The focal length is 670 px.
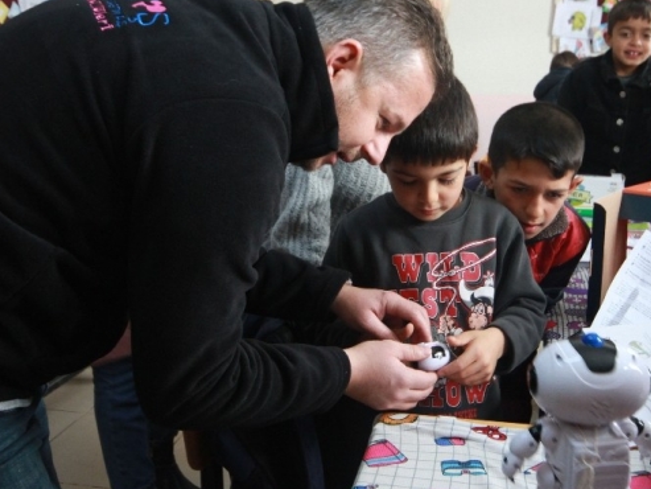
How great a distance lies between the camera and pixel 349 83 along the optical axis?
693 millimetres

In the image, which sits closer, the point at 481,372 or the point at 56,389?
the point at 481,372

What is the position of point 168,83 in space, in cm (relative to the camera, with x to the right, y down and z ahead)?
(-13, -13, 55)

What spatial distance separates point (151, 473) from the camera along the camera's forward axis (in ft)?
5.26

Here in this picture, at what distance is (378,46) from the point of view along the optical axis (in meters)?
0.69

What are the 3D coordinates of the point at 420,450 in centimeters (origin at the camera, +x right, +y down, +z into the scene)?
(11, 24, 79)

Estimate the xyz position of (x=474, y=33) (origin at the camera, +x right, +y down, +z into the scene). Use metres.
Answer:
(1.09, -1.54, 4.82)

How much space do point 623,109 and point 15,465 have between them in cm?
216

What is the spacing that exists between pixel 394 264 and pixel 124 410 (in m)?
0.81

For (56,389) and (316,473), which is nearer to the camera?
(316,473)

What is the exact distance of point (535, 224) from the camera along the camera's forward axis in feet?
4.01

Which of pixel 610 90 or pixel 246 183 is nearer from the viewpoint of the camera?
pixel 246 183

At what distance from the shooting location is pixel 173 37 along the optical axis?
0.58m

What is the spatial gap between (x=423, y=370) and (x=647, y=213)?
59 centimetres

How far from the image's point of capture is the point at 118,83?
578 millimetres

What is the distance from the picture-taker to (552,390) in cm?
58

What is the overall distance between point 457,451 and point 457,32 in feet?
14.9

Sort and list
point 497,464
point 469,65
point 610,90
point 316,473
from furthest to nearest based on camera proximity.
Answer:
point 469,65, point 610,90, point 316,473, point 497,464

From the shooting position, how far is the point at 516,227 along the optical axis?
1.12m

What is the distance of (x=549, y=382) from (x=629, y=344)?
1.60ft

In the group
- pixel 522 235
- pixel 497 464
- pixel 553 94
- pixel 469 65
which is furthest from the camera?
pixel 469 65

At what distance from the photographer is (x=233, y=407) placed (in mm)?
631

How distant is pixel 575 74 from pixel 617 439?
207cm
